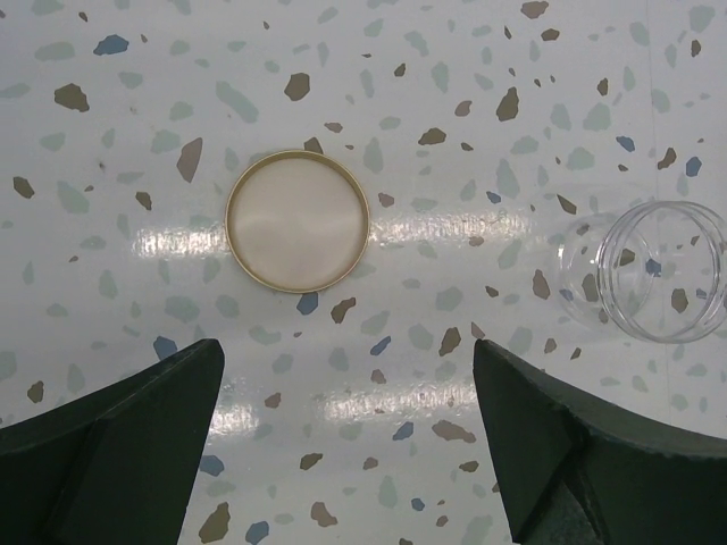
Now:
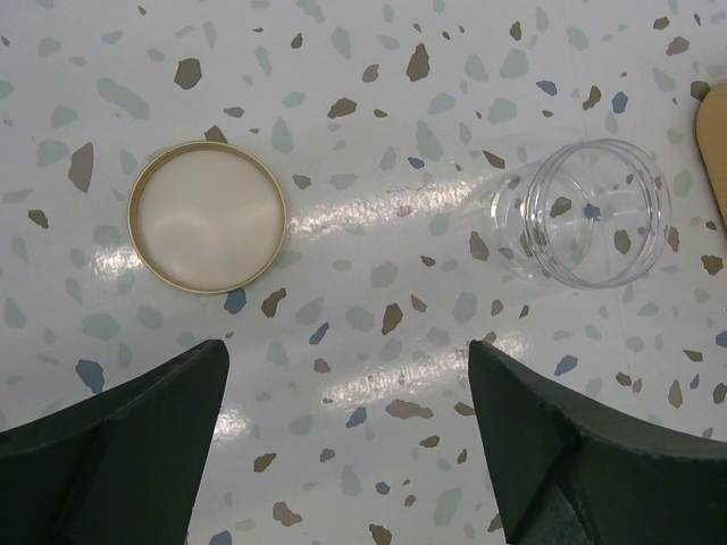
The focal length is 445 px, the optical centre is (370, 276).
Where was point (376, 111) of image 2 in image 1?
[463, 144]
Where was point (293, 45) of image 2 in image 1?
[396, 74]
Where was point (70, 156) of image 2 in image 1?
[181, 147]
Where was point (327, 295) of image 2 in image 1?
[393, 310]
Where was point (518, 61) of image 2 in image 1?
[601, 115]
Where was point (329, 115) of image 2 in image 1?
[420, 142]
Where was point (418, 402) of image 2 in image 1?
[463, 426]
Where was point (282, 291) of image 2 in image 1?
[352, 300]
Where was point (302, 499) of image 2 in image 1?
[341, 502]
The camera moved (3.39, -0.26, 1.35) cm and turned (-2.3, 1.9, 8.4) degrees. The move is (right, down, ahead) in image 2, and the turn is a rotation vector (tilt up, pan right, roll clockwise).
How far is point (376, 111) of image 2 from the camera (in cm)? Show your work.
Same point in image 1: (463, 144)
Lens distortion: small
Without the rotation = (463, 144) rotated by (2.3, -1.9, -8.4) degrees = (427, 114)
Shift in x = 427 − 376 = 51 px
Pixels from centre = 427 − 370 = 57 px
Depth = (focal length × move right − pixels from centre × move ahead) / shift = (445 × 3.39 − 57 × 1.35) / 51 = (1508.55 − 76.95) / 51 = 1431.6 / 51 = 28.1 cm
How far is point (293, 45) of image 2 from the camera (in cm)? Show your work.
Same point in image 1: (396, 74)
Lens distortion: small
Without the rotation = (396, 74) rotated by (2.3, -1.9, -8.4) degrees = (350, 52)
Shift in x = 350 − 293 = 57 px
Pixels from centre = 350 − 370 = -20 px
Depth = (focal length × move right − pixels from centre × move ahead) / shift = (445 × 3.39 − (-20) × 1.35) / 57 = (1508.55 − (-27)) / 57 = 1535.55 / 57 = 26.9 cm
